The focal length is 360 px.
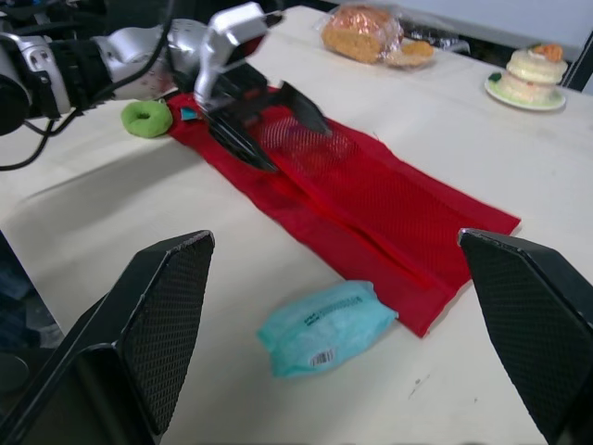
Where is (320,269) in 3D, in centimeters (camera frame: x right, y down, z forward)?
(2.0, 4.3, 33.3)

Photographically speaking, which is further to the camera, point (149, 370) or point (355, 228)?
point (355, 228)

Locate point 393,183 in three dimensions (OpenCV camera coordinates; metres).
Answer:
(0.107, -0.044, 0.406)

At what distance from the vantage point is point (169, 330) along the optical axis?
2.74 inches

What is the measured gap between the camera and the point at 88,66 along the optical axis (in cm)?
31.2

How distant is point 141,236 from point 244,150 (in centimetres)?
13.3

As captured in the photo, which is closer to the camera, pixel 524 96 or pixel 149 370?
pixel 149 370

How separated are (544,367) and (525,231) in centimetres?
36.2

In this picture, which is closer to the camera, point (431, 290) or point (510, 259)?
point (510, 259)

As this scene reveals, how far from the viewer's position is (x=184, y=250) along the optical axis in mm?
81

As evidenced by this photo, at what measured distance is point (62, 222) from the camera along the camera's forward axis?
365mm

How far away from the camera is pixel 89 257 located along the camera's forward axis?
332 millimetres

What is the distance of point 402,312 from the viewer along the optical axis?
0.935ft

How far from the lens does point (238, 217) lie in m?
0.376

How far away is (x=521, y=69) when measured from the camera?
0.558 m

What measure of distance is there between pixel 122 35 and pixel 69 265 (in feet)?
0.709

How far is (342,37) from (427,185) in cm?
42.5

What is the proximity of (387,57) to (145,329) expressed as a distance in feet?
2.366

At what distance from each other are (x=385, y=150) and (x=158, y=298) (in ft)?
1.410

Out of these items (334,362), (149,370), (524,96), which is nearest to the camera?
(149,370)

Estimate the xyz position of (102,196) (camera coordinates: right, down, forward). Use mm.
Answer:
(-219, -29, 397)

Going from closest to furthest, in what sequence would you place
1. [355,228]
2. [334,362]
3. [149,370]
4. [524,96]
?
[149,370]
[334,362]
[355,228]
[524,96]

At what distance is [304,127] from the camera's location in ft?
1.392
